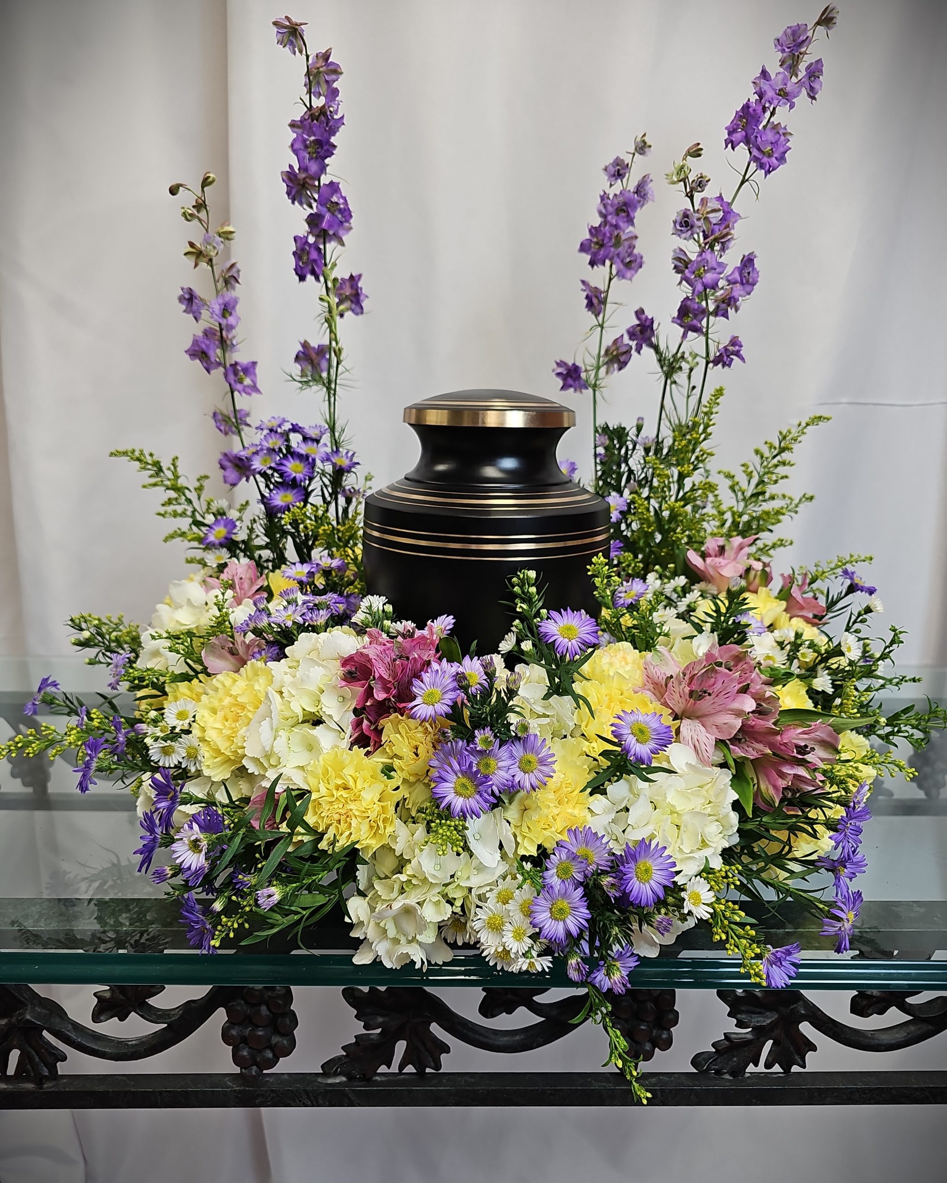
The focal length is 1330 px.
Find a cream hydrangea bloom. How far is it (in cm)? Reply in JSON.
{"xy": [673, 812], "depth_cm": 81.3}
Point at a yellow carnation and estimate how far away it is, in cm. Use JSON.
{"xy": [553, 801], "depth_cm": 80.5}
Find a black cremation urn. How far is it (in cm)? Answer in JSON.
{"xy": [482, 516], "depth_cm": 90.1}
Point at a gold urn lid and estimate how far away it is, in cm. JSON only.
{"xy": [489, 411], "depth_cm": 91.5}
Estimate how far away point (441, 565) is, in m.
0.912
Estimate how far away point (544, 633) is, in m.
0.820
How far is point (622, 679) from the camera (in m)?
0.872
